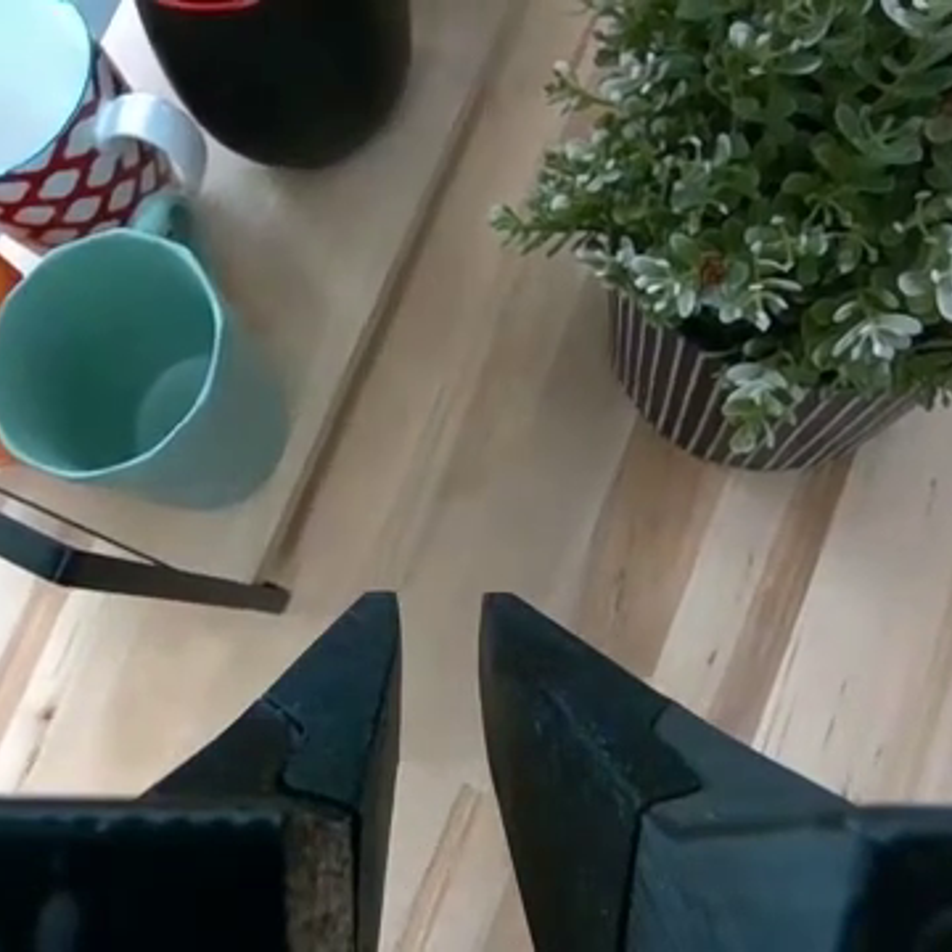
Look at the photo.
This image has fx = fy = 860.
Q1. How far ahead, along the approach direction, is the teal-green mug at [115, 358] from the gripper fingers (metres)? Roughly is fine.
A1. 0.24 metres.

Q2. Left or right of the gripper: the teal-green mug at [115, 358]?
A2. Left.

